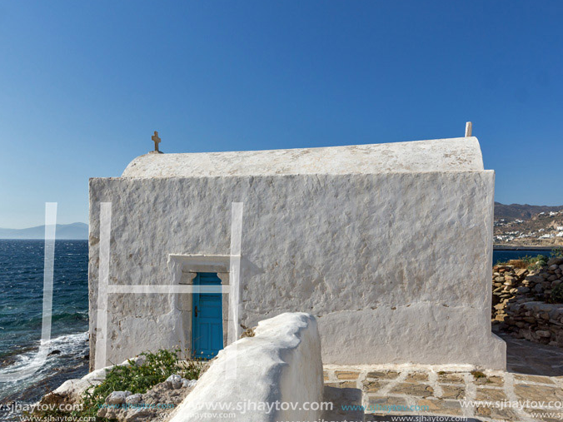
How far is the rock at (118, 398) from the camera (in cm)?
344.3
